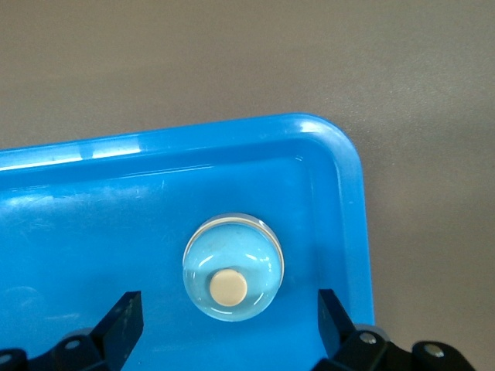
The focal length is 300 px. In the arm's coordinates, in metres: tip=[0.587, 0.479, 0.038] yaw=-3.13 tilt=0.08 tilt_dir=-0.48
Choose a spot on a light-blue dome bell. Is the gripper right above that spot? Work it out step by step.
Light-blue dome bell: at (231, 263)
Where the gripper would land: (229, 295)
Error right in the image ≈ 0.001 m
Error up in the image ≈ 0.018 m
Image right, in the arm's axes = (cos(yaw), sin(yaw)) = (cos(-3.13), sin(-3.13)) = (-1.000, -0.012)
Image up, in the arm's axes = (-sin(yaw), cos(yaw)) = (0.012, -1.000)
Move = error right × image right + error up × image up = 0.001 × (-1.000, -0.012) + 0.018 × (0.012, -1.000) = (-0.001, -0.018) m
New position = tip + move = (0.587, 0.479) + (-0.001, -0.018) = (0.586, 0.461) m
Distance to move = √((-0.001)² + (-0.018)²) = 0.018 m
Lined up (within 0.02 m)? 0.018 < 0.02, so yes
